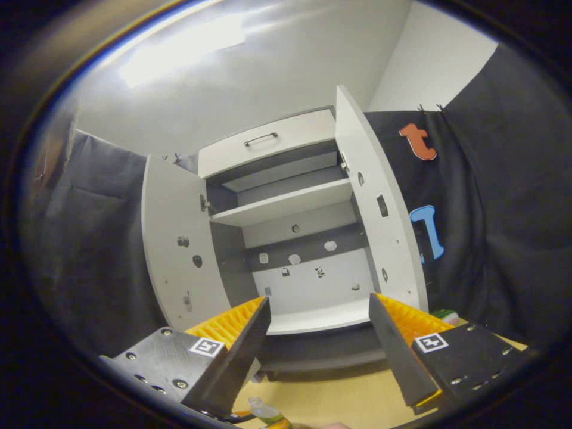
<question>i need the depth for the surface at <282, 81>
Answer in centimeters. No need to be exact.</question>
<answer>153 centimeters.</answer>
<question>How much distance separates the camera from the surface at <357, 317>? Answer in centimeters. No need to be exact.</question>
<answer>Somewhere near 49 centimeters.</answer>
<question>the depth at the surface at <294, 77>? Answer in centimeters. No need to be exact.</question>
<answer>Maybe 149 centimeters.</answer>
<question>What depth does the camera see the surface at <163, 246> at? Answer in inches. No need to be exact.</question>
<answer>Its depth is about 14 inches.</answer>
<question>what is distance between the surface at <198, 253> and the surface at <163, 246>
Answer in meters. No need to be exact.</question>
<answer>Just about 0.13 meters.</answer>
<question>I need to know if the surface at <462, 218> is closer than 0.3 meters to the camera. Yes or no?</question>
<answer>No.</answer>
